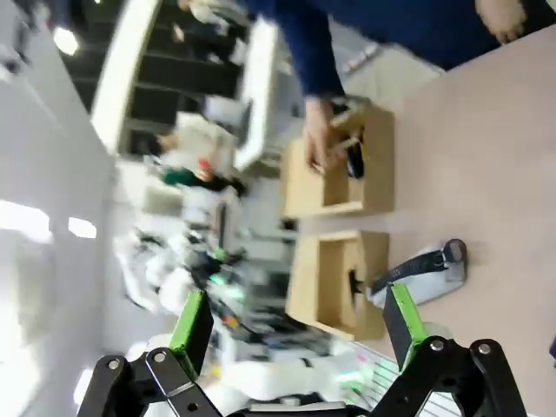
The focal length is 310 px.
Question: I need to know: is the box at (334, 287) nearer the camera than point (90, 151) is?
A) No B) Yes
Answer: B

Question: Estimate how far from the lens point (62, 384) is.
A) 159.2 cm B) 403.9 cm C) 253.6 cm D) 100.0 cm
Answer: C

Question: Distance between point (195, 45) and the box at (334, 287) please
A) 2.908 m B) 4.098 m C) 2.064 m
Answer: B

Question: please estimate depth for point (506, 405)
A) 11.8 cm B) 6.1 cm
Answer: B

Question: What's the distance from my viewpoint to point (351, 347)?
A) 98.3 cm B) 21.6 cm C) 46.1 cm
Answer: A

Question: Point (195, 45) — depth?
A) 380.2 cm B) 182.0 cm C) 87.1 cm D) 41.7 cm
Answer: A

